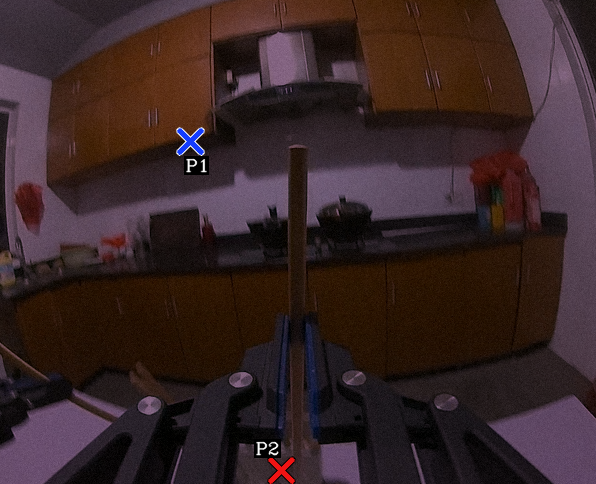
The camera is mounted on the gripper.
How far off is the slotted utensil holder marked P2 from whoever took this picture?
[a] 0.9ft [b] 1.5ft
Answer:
[a] 0.9ft
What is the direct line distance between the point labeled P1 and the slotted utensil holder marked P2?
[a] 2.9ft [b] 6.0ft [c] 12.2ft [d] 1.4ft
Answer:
[b] 6.0ft
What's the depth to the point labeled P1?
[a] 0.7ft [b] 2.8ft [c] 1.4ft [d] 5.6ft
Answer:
[d] 5.6ft
